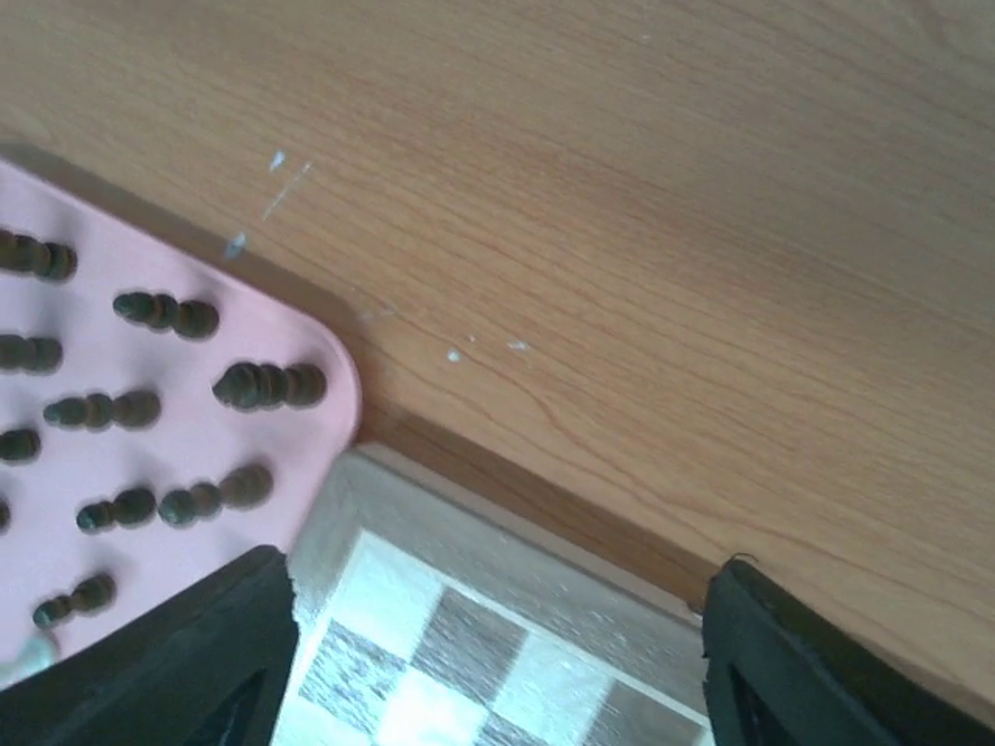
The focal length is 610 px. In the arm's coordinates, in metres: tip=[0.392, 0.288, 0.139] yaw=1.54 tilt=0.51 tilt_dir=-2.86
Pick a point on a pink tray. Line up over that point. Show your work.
Pink tray: at (198, 442)
Spot straight below the gripper: (566, 478)
Error right in the picture ≈ -0.146 m
Error up in the picture ≈ 0.009 m
Picture right, in the arm's axes = (cos(yaw), sin(yaw)) = (cos(1.54), sin(1.54)) = (0.031, 1.000)
Picture up, in the arm's axes = (-sin(yaw), cos(yaw)) = (-1.000, 0.031)
Move = error right × picture right + error up × picture up = -0.146 × (0.031, 1.000) + 0.009 × (-1.000, 0.031) = (-0.014, -0.146) m
Target = tip + move = (0.392, 0.288) + (-0.014, -0.146) = (0.378, 0.142) m
Distance to move = √((-0.014)² + (-0.146)²) = 0.147 m
Lined up before moving (within 0.02 m)? 0.147 ≥ 0.02, so no
